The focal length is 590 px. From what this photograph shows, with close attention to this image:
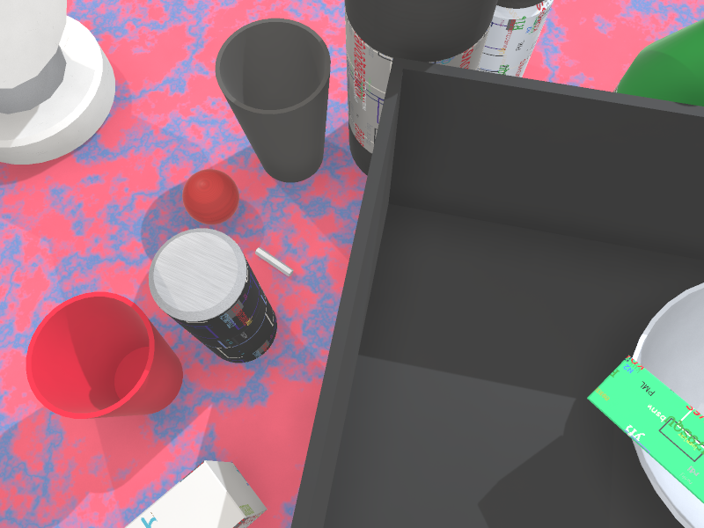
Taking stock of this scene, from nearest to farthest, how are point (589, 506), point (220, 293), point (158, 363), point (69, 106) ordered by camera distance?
point (220, 293), point (158, 363), point (589, 506), point (69, 106)

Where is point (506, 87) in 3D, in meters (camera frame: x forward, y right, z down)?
(0.310, 0.081, -0.093)

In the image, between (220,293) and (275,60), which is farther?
(275,60)

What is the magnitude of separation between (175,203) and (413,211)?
0.191 metres

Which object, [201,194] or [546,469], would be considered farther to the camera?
[201,194]

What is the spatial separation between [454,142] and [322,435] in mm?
205

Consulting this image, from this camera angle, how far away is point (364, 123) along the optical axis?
414mm

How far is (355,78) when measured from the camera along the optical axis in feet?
1.244

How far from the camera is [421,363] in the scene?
0.428 m

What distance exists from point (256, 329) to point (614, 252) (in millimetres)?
280

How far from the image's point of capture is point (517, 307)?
0.441 metres

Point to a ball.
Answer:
[210,196]

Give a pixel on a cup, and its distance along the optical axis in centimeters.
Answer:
[275,82], 44.4 centimeters

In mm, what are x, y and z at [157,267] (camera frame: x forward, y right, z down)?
(315, -104, 2)

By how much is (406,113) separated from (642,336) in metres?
0.208

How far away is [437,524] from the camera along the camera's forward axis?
0.392 metres

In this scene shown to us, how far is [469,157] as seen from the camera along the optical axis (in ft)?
1.251

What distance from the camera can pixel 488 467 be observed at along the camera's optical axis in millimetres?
403

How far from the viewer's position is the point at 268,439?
1.358 feet
